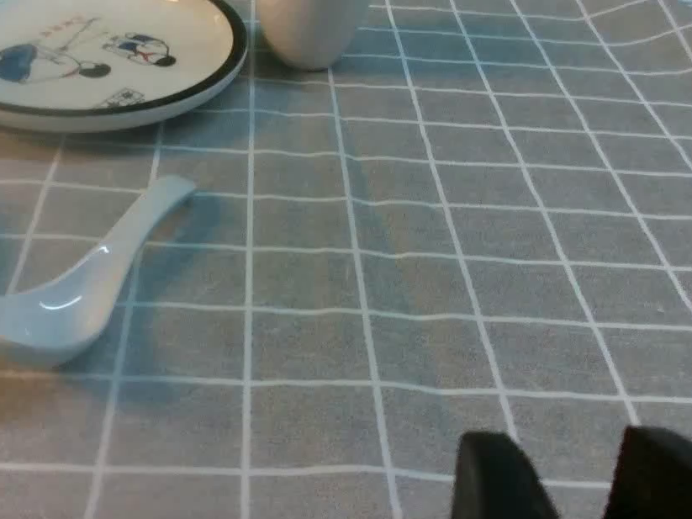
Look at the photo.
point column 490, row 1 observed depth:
23.3 inches
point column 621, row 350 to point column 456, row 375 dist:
3.0 inches
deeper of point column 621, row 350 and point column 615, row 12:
point column 615, row 12
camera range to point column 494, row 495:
3.7 inches
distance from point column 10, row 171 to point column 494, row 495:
13.0 inches
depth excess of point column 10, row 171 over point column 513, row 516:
10.6 inches
